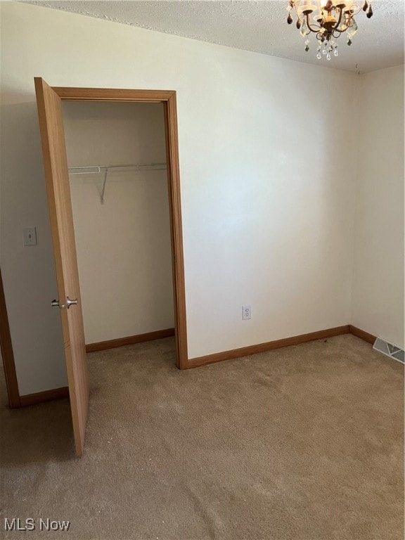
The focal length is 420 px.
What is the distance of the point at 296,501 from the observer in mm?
2029

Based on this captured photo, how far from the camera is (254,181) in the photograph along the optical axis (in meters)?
3.27

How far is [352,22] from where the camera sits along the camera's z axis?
1.67 metres

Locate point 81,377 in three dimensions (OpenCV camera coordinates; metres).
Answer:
(-0.75, 0.67, 2.61)

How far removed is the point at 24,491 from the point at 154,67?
262 centimetres

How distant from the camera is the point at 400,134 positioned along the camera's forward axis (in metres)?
3.18

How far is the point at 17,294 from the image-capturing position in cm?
273

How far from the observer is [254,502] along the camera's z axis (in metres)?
2.04

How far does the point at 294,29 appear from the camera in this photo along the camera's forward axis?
8.23 feet

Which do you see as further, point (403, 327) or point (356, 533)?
point (403, 327)

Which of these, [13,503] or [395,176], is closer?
[13,503]

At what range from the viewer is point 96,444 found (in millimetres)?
2477

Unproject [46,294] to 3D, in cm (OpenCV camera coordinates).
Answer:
(-105, 16, 280)

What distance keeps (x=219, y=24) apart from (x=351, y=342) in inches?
109

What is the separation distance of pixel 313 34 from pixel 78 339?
2.34 metres

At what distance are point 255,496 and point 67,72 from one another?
2.62 meters

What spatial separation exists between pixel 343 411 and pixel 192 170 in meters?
1.95

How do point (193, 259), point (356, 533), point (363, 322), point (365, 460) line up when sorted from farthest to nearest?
point (363, 322), point (193, 259), point (365, 460), point (356, 533)

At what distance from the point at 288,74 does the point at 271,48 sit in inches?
13.4

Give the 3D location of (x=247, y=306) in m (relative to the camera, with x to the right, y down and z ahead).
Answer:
(0.38, 0.31, 3.49)

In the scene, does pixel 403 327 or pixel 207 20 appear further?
pixel 403 327

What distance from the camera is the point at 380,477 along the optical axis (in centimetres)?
216

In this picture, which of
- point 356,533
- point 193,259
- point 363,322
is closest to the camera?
point 356,533
